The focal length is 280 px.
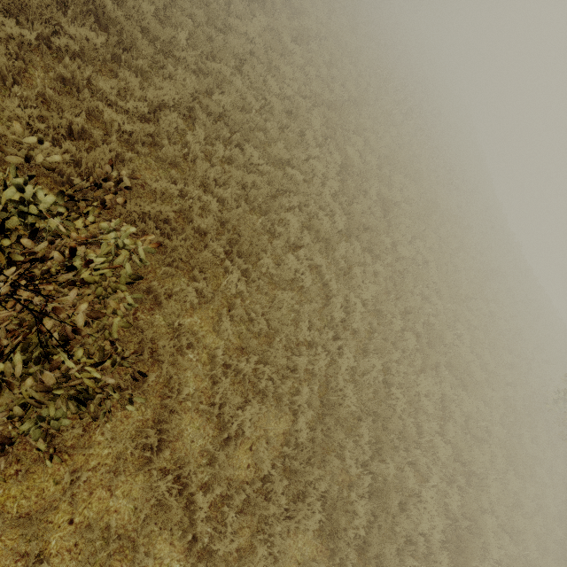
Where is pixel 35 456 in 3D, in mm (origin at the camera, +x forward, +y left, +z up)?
(3320, 2900, -2029)

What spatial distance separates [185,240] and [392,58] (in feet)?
94.6

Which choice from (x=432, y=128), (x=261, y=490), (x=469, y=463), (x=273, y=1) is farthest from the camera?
(x=432, y=128)

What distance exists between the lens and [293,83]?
411 inches

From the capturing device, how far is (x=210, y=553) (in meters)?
3.97

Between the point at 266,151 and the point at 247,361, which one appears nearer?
the point at 247,361

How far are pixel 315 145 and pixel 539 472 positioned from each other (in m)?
15.7

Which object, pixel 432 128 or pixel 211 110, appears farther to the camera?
pixel 432 128

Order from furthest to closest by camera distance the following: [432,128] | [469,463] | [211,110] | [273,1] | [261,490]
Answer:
[432,128] → [273,1] → [469,463] → [211,110] → [261,490]

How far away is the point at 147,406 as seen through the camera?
3.93m

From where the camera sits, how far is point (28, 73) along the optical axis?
16.1 ft

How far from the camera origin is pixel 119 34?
6156 millimetres

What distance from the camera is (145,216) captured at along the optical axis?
4.96 meters

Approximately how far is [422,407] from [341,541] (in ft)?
14.9

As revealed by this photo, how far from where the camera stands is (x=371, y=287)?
829 centimetres

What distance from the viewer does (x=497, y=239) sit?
77.1 feet

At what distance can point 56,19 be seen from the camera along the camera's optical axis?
5.30 meters

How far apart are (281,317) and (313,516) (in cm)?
348

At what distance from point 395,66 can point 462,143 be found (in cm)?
1331

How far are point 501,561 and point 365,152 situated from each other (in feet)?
47.0

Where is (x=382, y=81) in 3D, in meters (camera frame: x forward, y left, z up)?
(18.48, -6.44, 13.20)

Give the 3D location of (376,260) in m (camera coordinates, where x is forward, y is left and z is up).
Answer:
(9.83, -3.24, 0.81)
